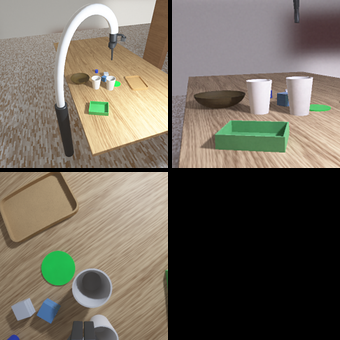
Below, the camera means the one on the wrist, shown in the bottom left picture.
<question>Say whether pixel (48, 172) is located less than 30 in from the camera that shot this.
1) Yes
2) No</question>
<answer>1</answer>
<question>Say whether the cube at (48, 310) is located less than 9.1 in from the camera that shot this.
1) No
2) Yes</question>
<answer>1</answer>
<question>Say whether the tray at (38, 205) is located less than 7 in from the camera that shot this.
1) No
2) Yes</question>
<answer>1</answer>
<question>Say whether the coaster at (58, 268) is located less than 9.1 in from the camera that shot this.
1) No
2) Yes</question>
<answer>1</answer>
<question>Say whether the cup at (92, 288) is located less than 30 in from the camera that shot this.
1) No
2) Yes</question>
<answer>2</answer>
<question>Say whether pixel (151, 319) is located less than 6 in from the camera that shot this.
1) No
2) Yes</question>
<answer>1</answer>
